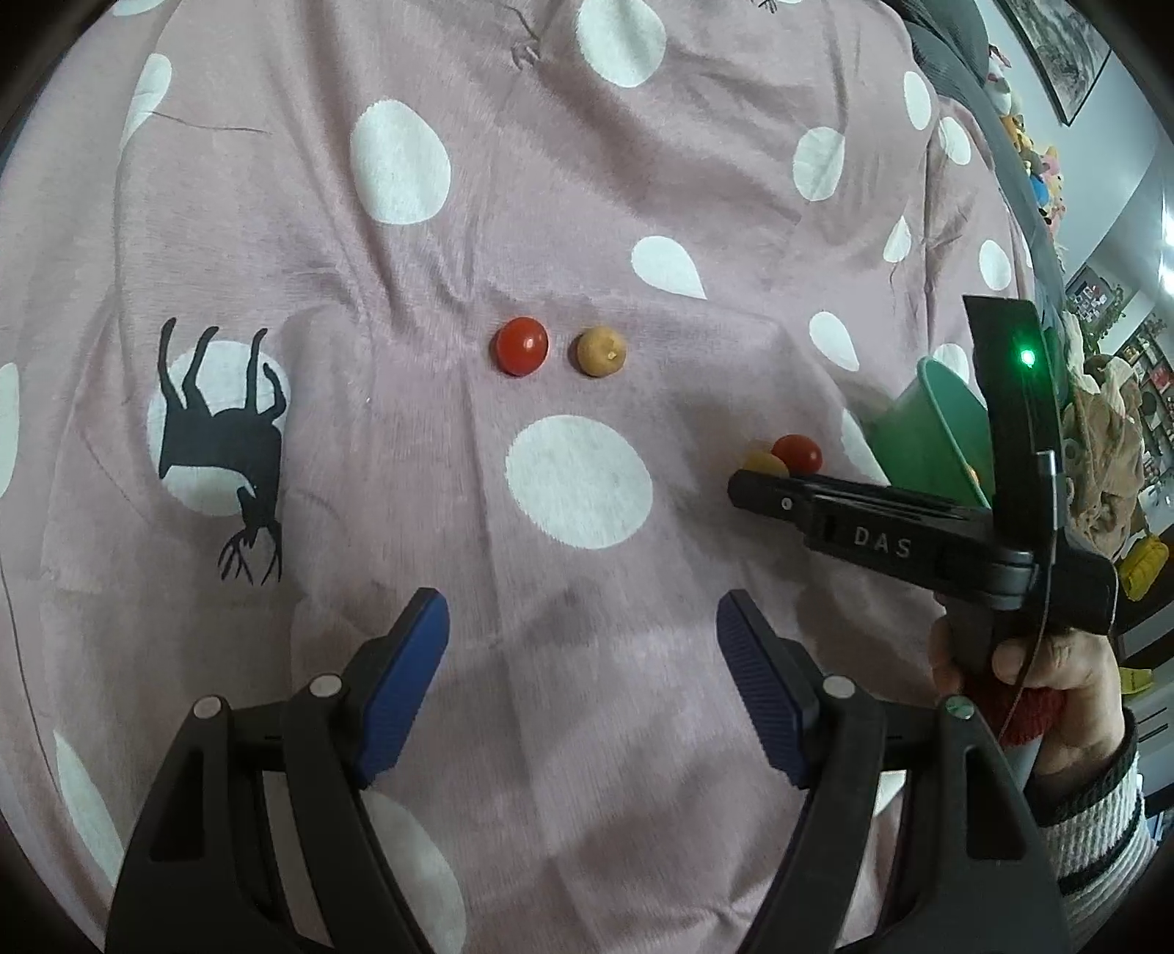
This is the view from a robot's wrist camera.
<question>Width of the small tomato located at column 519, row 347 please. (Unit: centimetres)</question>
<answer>roughly 2.8 centimetres</answer>
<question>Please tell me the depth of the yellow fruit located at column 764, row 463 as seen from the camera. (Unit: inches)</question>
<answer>Maybe 8.6 inches.</answer>
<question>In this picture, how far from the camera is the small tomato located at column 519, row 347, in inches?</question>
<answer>Somewhere near 8.3 inches.</answer>
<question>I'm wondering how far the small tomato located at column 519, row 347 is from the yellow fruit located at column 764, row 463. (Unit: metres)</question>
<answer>My estimate is 0.136 metres.</answer>
